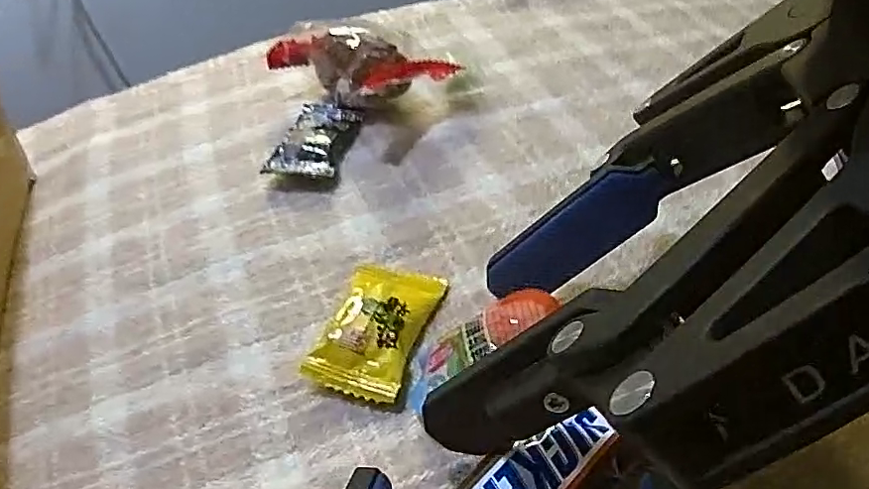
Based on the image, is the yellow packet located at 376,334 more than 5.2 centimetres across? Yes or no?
no
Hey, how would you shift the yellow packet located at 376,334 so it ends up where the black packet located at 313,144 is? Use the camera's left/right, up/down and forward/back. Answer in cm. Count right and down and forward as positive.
[-3.8, -7.1, 5.0]
